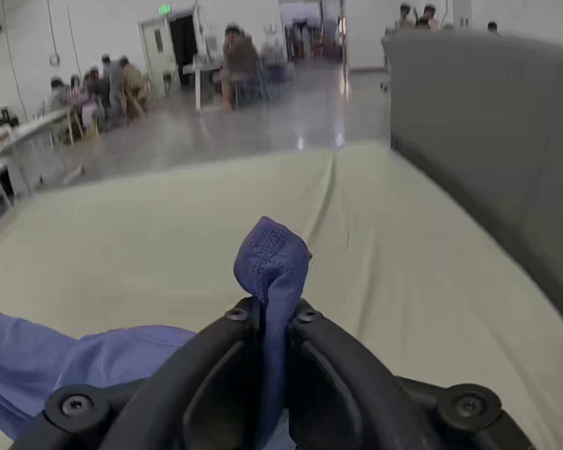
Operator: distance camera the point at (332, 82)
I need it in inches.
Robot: approximately 199.9 in
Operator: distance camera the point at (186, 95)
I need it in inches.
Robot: approximately 212.0 in
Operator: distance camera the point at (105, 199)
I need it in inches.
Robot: approximately 36.1 in
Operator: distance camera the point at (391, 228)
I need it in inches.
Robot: approximately 25.9 in
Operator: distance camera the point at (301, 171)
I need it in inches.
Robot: approximately 37.3 in
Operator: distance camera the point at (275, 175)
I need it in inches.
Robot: approximately 36.9 in
